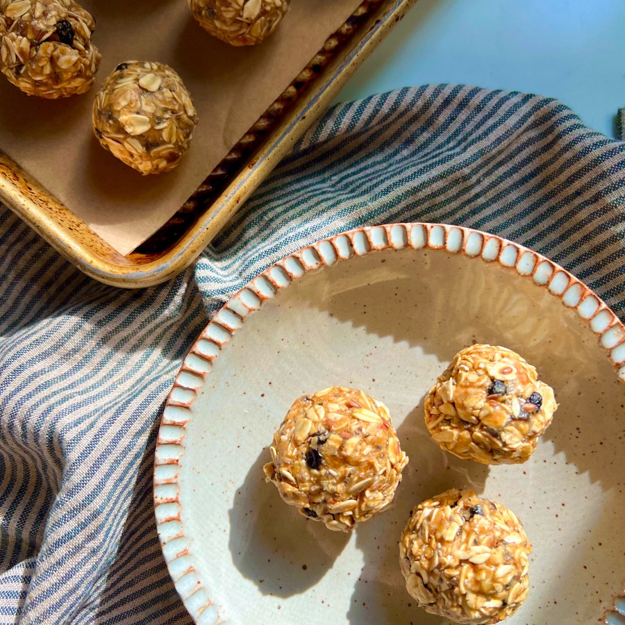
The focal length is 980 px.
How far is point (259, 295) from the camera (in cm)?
30.2
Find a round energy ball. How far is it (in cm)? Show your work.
Position in the image: (337, 457)
Endpoints: (331, 387), (342, 530)
Size in the image = √((342 − 331)² + (530 − 387)²) = 143 px
Real size ≈ 4.1 cm
Distance from the camera = focal length × real size / size in the image = 980 × 4.1 / 143 = 28.1 cm
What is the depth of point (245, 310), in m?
0.303
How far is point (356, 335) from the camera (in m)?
0.316
